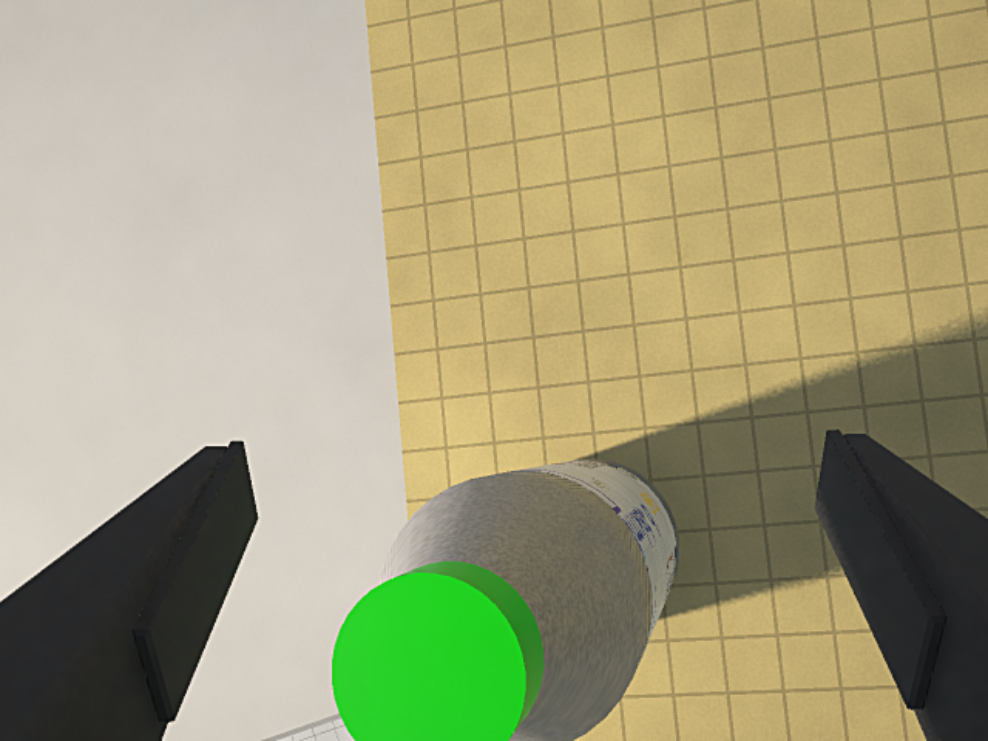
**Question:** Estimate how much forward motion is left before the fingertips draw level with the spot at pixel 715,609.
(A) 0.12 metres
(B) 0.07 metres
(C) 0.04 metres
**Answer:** (A) 0.12 metres

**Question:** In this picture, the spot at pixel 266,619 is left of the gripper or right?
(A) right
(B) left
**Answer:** (B) left

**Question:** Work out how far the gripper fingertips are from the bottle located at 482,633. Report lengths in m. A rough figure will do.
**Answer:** 0.03 metres

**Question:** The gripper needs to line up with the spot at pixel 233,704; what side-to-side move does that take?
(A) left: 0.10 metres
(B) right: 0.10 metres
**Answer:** (A) left: 0.10 metres

